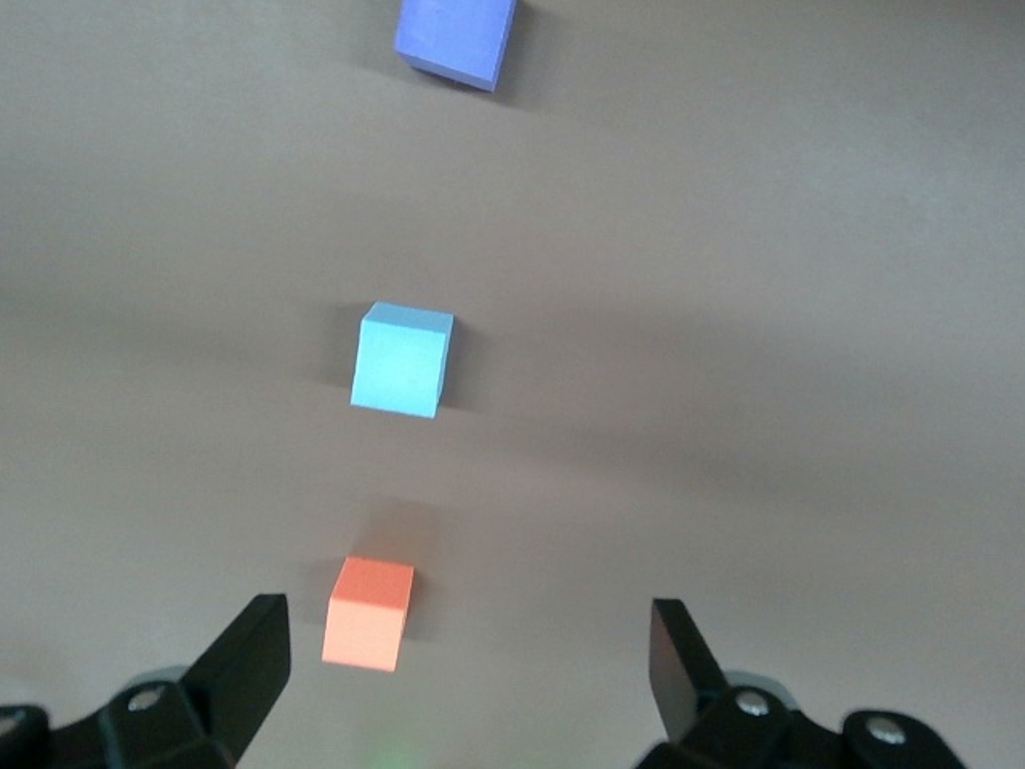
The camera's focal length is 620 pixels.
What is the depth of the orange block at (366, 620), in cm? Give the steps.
True span ≈ 8.5 cm
Endpoints: (359, 665), (376, 560)
Apparent span = √((376 - 359)² + (665 - 560)²) = 106 px
Distance from the camera = focal length × true span / apparent span = 620 × 8.5 / 106 = 49.7 cm
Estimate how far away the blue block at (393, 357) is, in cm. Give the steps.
True span ≈ 5.9 cm
Endpoints: (357, 352), (444, 366)
Apparent span = √((444 - 357)² + (366 - 352)²) = 88 px
Distance from the camera = focal length × true span / apparent span = 620 × 5.9 / 88 = 41.6 cm
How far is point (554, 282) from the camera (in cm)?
46.8
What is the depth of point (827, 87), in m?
0.43
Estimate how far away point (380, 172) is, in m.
0.44
